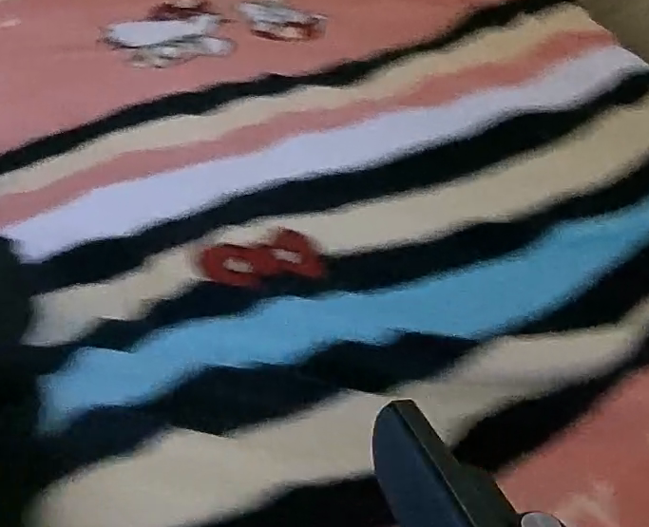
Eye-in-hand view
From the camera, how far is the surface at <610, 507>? 23.7 cm
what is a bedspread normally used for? covering a bed
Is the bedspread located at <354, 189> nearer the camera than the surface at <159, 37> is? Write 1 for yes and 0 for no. 1
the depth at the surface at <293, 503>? 24.0 cm
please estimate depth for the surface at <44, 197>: 45.2 cm
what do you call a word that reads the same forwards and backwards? a palindrome
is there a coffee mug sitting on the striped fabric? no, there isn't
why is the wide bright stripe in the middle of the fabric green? that bright stripe is actually light blue, not green.
